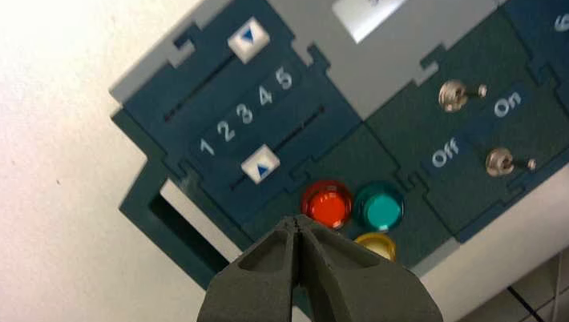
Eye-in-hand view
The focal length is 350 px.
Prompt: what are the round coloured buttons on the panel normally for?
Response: pressing to trigger something

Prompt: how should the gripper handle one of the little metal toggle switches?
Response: push the tip of the lever gently sideways until it flips, without forcing it.

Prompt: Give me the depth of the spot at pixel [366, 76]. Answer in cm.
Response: It's 20.2 cm away.

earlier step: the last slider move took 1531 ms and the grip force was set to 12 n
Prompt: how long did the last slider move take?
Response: the last slider move took 1531 ms.

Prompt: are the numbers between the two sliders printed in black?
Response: no, those numbers are printed in white.

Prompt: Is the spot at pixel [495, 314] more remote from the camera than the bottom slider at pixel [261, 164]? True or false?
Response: True.

